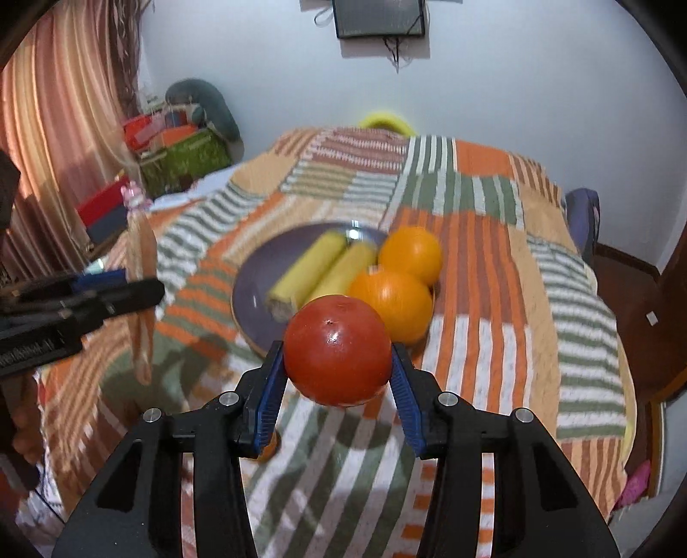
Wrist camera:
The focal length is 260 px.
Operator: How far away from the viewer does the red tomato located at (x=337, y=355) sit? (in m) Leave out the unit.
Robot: 0.096
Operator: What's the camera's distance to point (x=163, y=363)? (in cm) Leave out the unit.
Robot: 21.0
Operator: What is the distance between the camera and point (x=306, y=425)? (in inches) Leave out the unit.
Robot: 6.8
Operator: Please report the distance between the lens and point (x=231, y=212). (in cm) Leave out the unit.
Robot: 40.0
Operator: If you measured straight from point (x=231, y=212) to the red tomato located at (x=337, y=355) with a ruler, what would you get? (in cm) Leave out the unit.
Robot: 37.7
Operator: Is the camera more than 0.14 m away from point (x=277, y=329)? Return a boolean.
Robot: true
